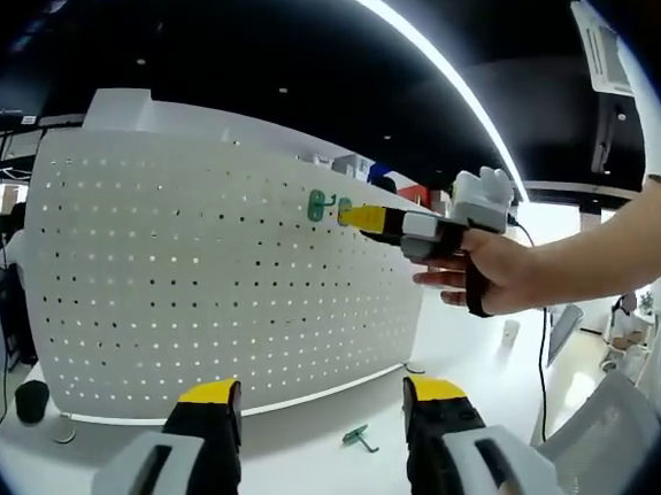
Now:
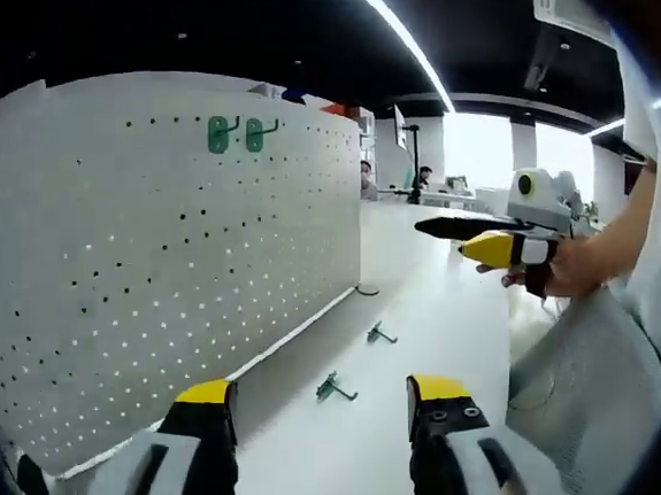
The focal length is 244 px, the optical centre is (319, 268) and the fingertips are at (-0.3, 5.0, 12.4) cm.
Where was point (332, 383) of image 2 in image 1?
[359, 434]
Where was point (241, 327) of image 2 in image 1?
[282, 371]
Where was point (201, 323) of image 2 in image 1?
[248, 354]
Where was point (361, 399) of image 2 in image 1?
[382, 453]
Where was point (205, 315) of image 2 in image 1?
[253, 349]
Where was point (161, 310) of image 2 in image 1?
[217, 331]
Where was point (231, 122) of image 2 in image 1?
[328, 198]
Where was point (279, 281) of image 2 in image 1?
[328, 342]
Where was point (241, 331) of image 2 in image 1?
[281, 374]
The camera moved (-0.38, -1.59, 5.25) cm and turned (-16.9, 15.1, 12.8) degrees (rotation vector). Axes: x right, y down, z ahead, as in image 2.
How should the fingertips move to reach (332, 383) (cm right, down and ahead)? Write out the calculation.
Same point in image 1: (359, 434)
Lens distortion: too large to triangulate
Depth by eye ≈ 29.3 cm
Right of the camera ≈ 1.7 cm
Down from the camera ≈ 15.1 cm
Offset = (right, down, depth) - fingertips = (1.7, 15.1, 29.3) - (-0.3, 5.0, 12.4) = (2.0, 10.1, 16.9) cm
Would closing now pinch that exact spot? no
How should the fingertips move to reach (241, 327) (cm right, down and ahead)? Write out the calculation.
Same point in image 1: (282, 371)
Lens distortion: too large to triangulate
Depth by eye ≈ 31.0 cm
Right of the camera ≈ -10.5 cm
Down from the camera ≈ 8.1 cm
Offset = (right, down, depth) - fingertips = (-10.5, 8.1, 31.0) - (-0.3, 5.0, 12.4) = (-10.2, 3.1, 18.6) cm
Would closing now pinch that exact spot? no
